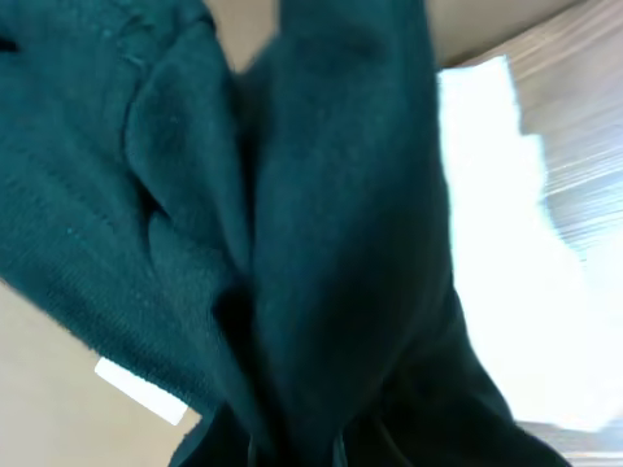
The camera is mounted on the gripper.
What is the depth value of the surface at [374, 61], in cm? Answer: Around 13.3cm.
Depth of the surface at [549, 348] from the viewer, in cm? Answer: Around 32.8cm.
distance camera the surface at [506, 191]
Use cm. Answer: Its depth is about 35.5cm.
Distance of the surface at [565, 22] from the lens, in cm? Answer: I'd estimate 40.4cm.
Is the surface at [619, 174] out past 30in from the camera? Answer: No.
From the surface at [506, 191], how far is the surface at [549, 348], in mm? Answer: Around 128mm, point to point.
